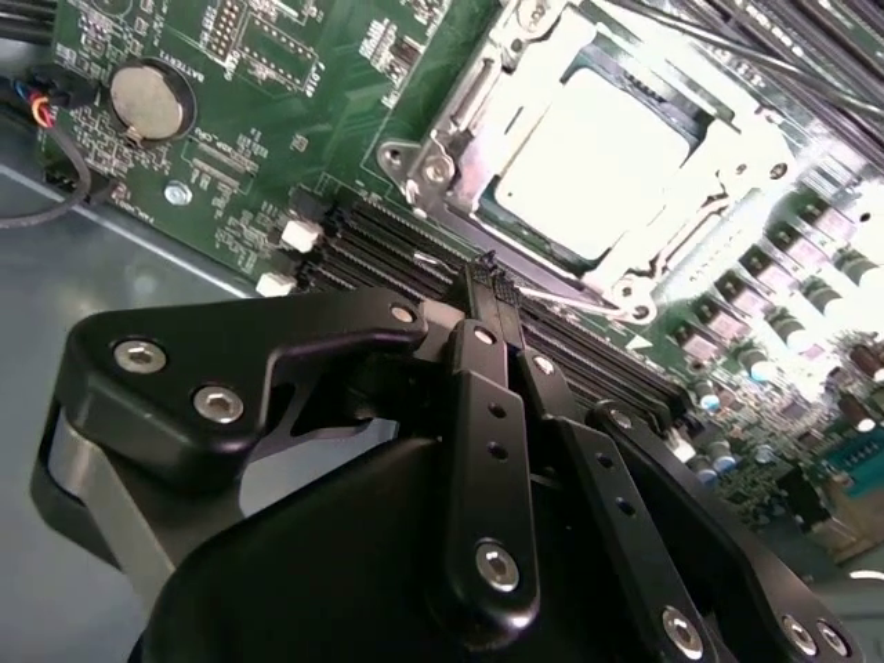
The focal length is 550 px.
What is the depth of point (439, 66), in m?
0.15
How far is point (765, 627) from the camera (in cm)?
7.7
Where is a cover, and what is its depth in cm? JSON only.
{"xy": [464, 111], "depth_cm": 14.5}
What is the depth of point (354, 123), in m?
0.15
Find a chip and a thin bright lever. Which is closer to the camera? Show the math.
Chip: pixel (608, 145), depth ≈ 14.6 cm
Thin bright lever: pixel (558, 296), depth ≈ 17.9 cm
Depths: 14.6 < 17.9
Closer to the camera: chip
